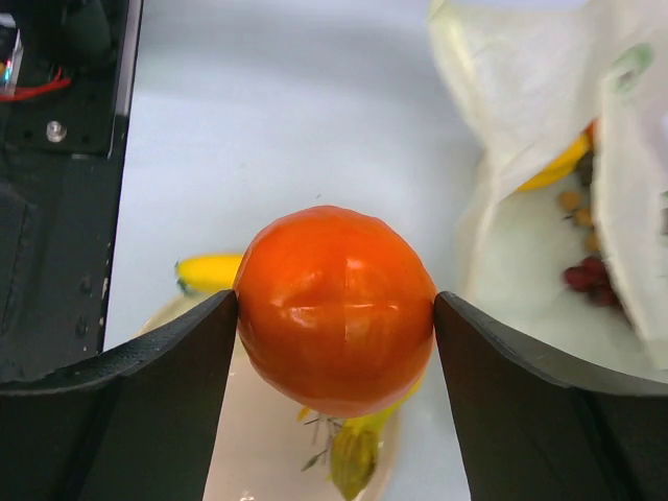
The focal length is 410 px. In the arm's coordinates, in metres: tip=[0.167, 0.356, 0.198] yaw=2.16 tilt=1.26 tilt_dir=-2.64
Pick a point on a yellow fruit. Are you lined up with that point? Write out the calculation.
Yellow fruit: at (210, 273)
Where the gripper would land if lowered straight down: (335, 299)
Gap right in the image: about -0.052 m
Gap up in the image: about 0.043 m
Image right, in the arm's axes = (cos(yaw), sin(yaw)) = (cos(2.16), sin(2.16)) = (-0.556, 0.831)
Image up, in the arm's axes = (-sin(yaw), cos(yaw)) = (-0.831, -0.556)
Move = gap right * image right + gap up * image up = -0.052 * (-0.556, 0.831) + 0.043 * (-0.831, -0.556) = (-0.007, -0.067) m
New position = tip + move = (0.167, 0.356) + (-0.007, -0.067) = (0.160, 0.289) m
Length of the move = sqrt((-0.007)^2 + (-0.067)^2) = 0.067 m
Lined up (within 0.02 m)? 0.067 >= 0.02, so no
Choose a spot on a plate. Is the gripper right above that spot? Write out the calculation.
Plate: at (263, 449)
Where the gripper would land if lowered straight down: (335, 299)
Gap right in the image: about -0.007 m
Gap up in the image: about -0.065 m
Image right, in the arm's axes = (cos(yaw), sin(yaw)) = (cos(2.16), sin(2.16)) = (-0.556, 0.831)
Image up, in the arm's axes = (-sin(yaw), cos(yaw)) = (-0.831, -0.556)
Move = gap right * image right + gap up * image up = -0.007 * (-0.556, 0.831) + (-0.065) * (-0.831, -0.556) = (0.058, 0.030) m
New position = tip + move = (0.167, 0.356) + (0.058, 0.030) = (0.225, 0.386) m
Length of the move = sqrt(0.058^2 + 0.030^2) = 0.065 m
Lined up (within 0.02 m)? 0.065 >= 0.02, so no
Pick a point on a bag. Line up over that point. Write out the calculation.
Bag: at (523, 68)
Where the gripper would land if lowered straight down: (335, 299)
Gap right in the image: about 0.124 m
Gap up in the image: about 0.157 m
Image right, in the arm's axes = (cos(yaw), sin(yaw)) = (cos(2.16), sin(2.16)) = (-0.556, 0.831)
Image up, in the arm's axes = (-sin(yaw), cos(yaw)) = (-0.831, -0.556)
Move = gap right * image right + gap up * image up = 0.124 * (-0.556, 0.831) + 0.157 * (-0.831, -0.556) = (-0.199, 0.016) m
New position = tip + move = (0.167, 0.356) + (-0.199, 0.016) = (-0.032, 0.372) m
Length of the move = sqrt((-0.199)^2 + 0.016^2) = 0.200 m
Lined up before the move (within 0.02 m)? 0.200 >= 0.02, so no
